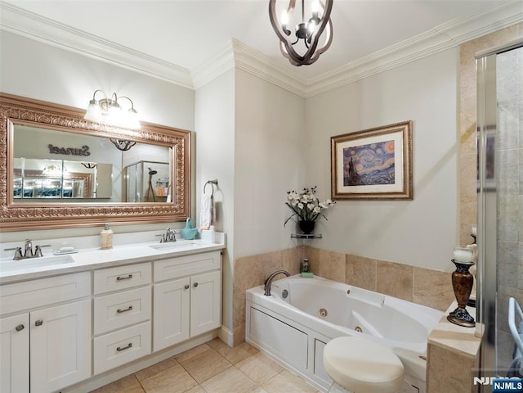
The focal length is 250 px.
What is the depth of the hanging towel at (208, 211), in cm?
246.1
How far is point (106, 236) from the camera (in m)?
2.193
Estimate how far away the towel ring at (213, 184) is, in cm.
254.7
